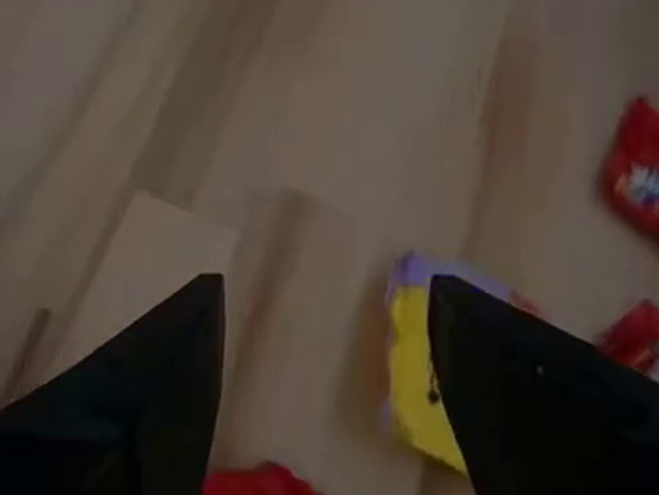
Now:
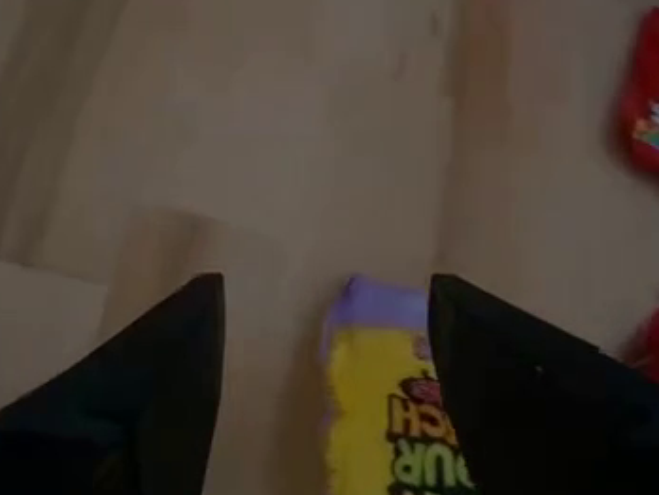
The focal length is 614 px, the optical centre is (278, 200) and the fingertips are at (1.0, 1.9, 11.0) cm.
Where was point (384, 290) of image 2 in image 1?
[430, 263]
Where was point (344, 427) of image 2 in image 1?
[400, 348]
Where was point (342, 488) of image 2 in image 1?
[398, 389]
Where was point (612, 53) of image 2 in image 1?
[606, 126]
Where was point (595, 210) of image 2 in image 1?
[582, 237]
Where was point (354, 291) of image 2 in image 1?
[409, 263]
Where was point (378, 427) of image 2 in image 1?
[423, 352]
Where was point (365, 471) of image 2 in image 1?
[413, 379]
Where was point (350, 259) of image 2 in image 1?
[407, 237]
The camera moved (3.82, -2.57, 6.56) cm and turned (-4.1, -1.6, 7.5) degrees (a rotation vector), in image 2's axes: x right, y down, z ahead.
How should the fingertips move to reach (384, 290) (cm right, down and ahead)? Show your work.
Same point in image 1: (430, 263)
Lens distortion: small
Without the rotation = (430, 263) rotated by (4.1, 1.6, -7.5) degrees = (452, 198)
Parallax in y = 198 − 290 = -92 px
Pixels from centre = 198 − 200 = -2 px
Depth = (focal length × move down − pixels from centre × move ahead) / parallax = (614 × (-2.57) − (-2) × 6.56) / (-92) = (-1577.98 − (-13.12)) / (-92) = -1564.86 / (-92) = 17.0 cm
Right of the camera = (x − centre x) × depth / focal length = (384 − 278) × 17.0 / 614 = 2.9 cm
Down from the camera = (y − centre y) × depth / focal length = (290 − 200) × 17.0 / 614 = 2.5 cm
Offset = (right, down, depth) − fingertips = (2.9, 2.5, 17.0) − (1.0, 1.9, 11.0) = (1.9, 0.6, 6.0) cm
Would the fingertips close on that exact spot? no
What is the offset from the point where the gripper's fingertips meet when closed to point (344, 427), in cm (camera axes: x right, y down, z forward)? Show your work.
Same point in image 1: (400, 348)
Lens distortion: small
Without the rotation = (400, 348) rotated by (4.1, 1.6, -7.5) degrees = (431, 285)
Parallax in y = 285 − 427 = -142 px
Pixels from centre = 285 − 200 = 85 px
Depth = (focal length × move down − pixels from centre × move ahead) / parallax = (614 × (-2.57) − 85 × 6.56) / (-142) = (-1577.98 − 557.6) / (-142) = -2135.58 / (-142) = 15.0 cm
Right of the camera = (x − centre x) × depth / focal length = (344 − 278) × 15.0 / 614 = 1.6 cm
Down from the camera = (y − centre y) × depth / focal length = (427 − 200) × 15.0 / 614 = 5.5 cm
Offset = (right, down, depth) − fingertips = (1.6, 5.5, 15.0) − (1.0, 1.9, 11.0) = (0.6, 3.6, 4.0) cm
Would the fingertips close on that exact spot? no
